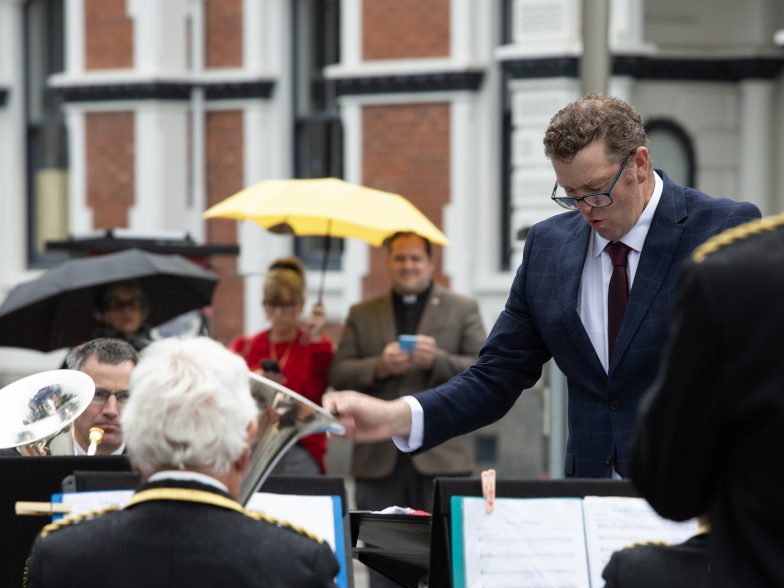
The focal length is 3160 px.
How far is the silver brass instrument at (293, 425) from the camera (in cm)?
647.7
